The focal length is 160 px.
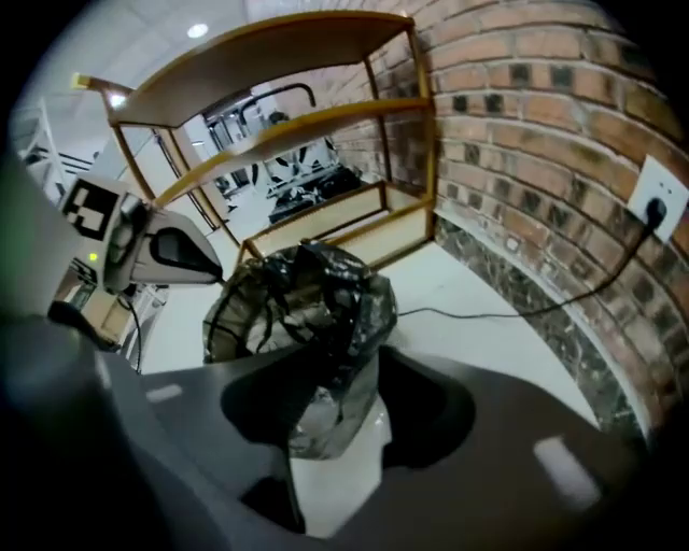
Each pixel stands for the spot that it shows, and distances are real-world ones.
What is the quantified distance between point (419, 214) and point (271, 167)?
1.127 metres

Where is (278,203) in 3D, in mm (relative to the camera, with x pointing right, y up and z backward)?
(-494, 471, -1073)

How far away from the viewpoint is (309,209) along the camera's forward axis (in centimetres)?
60.6

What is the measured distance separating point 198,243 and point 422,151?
1.962ft

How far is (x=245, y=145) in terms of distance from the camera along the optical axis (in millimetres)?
209

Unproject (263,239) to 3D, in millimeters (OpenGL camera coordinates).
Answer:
(-334, 120, -602)

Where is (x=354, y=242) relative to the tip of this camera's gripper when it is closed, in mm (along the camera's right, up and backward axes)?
(28, 124, -321)

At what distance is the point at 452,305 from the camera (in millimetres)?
389

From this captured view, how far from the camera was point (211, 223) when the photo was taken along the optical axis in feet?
4.957

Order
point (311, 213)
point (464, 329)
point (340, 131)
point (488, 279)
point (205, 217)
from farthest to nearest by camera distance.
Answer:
point (205, 217)
point (340, 131)
point (311, 213)
point (488, 279)
point (464, 329)

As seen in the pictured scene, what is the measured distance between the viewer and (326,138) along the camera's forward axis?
41.30 inches

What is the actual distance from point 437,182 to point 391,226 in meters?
0.219

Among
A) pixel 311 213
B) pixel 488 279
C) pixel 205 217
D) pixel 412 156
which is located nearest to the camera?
pixel 488 279

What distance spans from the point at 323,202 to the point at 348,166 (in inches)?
26.27

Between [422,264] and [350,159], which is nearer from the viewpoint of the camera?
[422,264]

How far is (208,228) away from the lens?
149.8 cm

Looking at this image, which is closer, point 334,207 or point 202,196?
point 202,196

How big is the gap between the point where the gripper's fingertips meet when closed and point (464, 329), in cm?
38.9

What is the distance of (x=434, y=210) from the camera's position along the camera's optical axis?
0.479 m

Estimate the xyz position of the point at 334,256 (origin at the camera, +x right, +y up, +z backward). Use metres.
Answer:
(-0.016, 0.016, -0.205)

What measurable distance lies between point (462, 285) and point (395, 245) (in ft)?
0.772

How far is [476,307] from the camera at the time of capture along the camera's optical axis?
1.190 ft

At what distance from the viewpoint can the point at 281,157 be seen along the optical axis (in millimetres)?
1014

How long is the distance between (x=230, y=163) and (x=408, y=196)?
20.89 inches

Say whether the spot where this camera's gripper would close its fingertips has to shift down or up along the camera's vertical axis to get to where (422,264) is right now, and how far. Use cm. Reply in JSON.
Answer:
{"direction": "up", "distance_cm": 7.0}

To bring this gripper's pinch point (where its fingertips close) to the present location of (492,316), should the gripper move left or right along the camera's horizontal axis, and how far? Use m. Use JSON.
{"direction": "right", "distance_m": 0.386}

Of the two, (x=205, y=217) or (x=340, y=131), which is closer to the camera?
(x=340, y=131)
